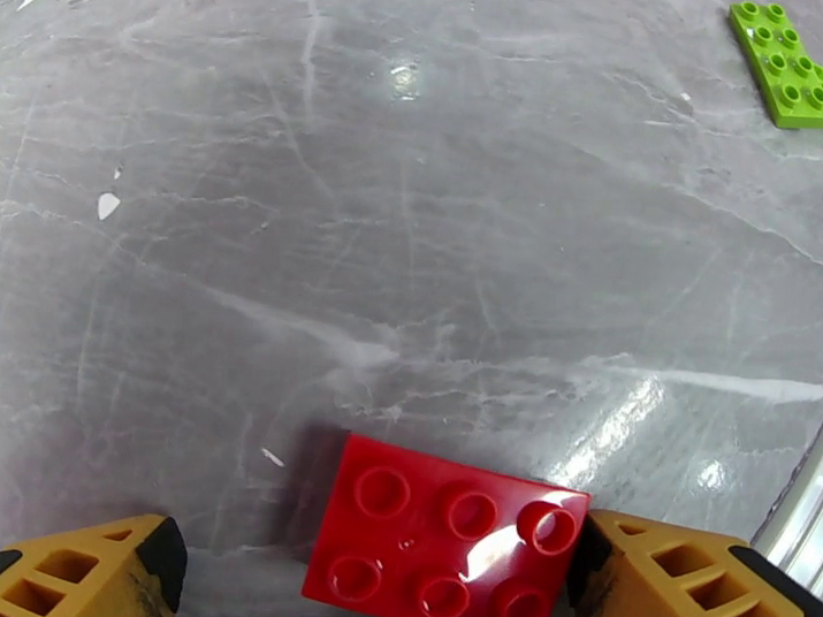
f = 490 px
How far is the red brick located at (442, 547) laterally from where the fingertips are in centimeters? A rough figure will do.
Answer:
It comes to 1 cm right.
How far is the red brick located at (442, 547) from where the picture was taken in centimeters? A rough figure will do.
Answer:
Estimated at 8 cm.
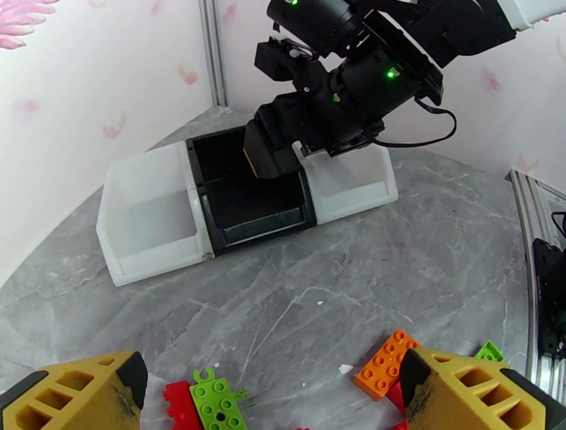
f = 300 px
How far is the black tray located at (247, 208) laterally from where the fingertips are in centimeters? A rough figure will do.
Answer:
It comes to 3 cm left.
How far is the white tray located at (144, 212) from where the picture was taken in centimeters? A rough figure will do.
Answer:
Estimated at 41 cm.
